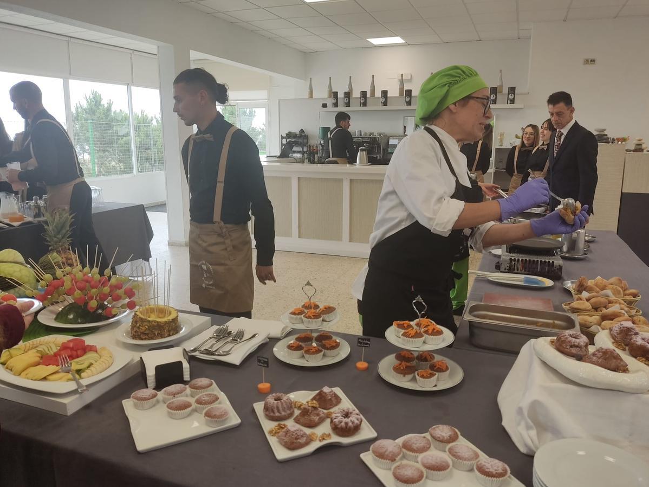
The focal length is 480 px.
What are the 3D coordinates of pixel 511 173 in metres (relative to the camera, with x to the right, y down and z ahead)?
(2.30, -0.86, 5.91)

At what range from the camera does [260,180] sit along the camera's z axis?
218 centimetres

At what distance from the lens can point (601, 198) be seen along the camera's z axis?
5441 millimetres

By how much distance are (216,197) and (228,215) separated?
0.10 m

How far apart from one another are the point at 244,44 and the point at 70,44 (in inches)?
113

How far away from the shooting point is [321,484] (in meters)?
0.86

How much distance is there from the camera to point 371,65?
353 inches

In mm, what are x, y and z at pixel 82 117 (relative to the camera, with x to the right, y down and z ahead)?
(-4226, -2192, 8406)

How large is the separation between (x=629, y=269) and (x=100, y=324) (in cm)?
235

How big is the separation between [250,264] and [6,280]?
38.7 inches

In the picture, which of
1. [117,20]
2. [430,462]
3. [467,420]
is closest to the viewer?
[430,462]

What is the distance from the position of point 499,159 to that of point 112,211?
5.46 m

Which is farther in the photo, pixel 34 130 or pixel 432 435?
pixel 34 130

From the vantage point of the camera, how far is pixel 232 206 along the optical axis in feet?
7.06

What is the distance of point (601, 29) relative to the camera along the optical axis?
6.49 m

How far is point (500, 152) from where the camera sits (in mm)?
7223

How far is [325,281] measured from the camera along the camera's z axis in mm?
4773

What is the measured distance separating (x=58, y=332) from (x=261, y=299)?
273 cm

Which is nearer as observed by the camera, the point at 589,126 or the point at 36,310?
the point at 36,310

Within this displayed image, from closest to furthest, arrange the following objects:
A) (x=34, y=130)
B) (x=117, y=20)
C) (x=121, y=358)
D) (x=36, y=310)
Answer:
(x=121, y=358)
(x=36, y=310)
(x=34, y=130)
(x=117, y=20)

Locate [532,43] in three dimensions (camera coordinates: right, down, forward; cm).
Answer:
(291, -279, 671)

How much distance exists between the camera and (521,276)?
2088 millimetres

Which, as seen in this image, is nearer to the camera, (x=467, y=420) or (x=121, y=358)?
(x=467, y=420)
